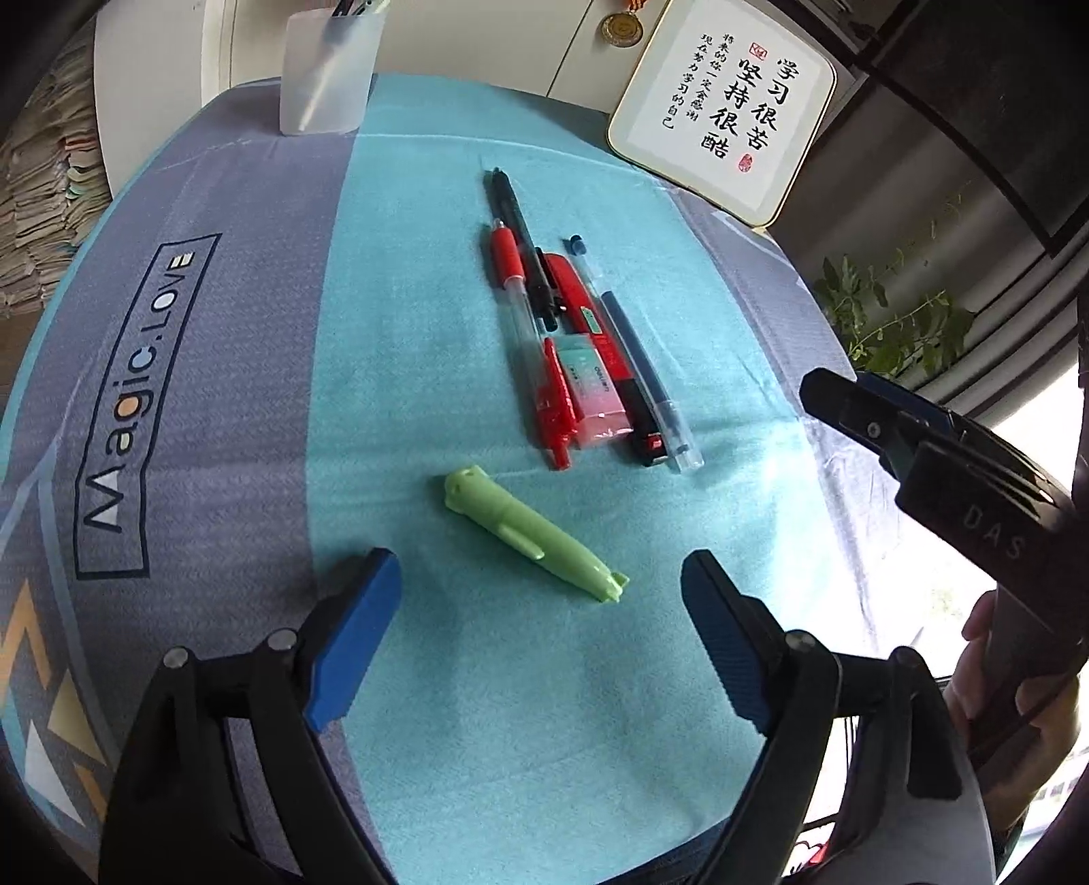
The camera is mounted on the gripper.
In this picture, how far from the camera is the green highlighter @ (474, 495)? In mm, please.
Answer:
The green highlighter @ (474, 495) sits about 124 millimetres away.
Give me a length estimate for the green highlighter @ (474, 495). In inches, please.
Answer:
I make the green highlighter @ (474, 495) about 3 inches.
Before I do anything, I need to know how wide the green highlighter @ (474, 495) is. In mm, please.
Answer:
Approximately 13 millimetres.
